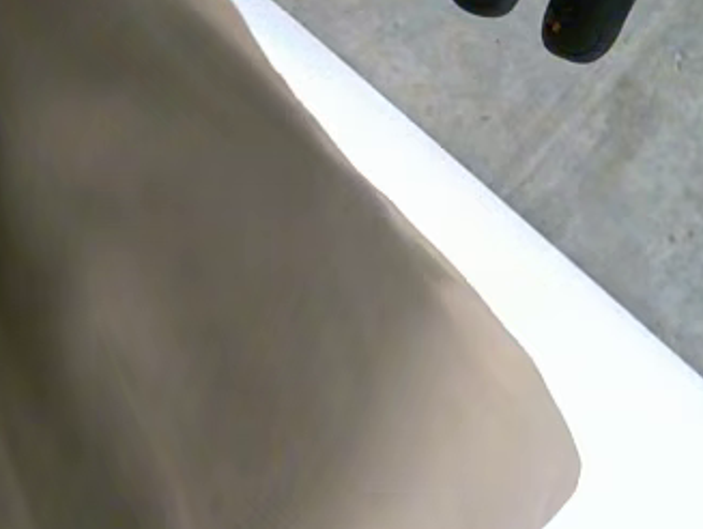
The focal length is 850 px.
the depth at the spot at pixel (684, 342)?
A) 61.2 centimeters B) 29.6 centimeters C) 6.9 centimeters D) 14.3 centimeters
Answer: A
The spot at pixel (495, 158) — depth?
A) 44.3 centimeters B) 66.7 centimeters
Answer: B
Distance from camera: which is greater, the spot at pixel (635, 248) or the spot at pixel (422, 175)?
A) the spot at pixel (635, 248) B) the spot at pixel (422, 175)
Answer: A
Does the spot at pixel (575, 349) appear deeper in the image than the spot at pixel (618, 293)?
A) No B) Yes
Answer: A
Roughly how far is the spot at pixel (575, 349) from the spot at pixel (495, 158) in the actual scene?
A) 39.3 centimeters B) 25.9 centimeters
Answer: B
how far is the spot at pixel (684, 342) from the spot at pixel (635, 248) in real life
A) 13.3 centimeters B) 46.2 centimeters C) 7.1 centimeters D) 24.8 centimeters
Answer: C
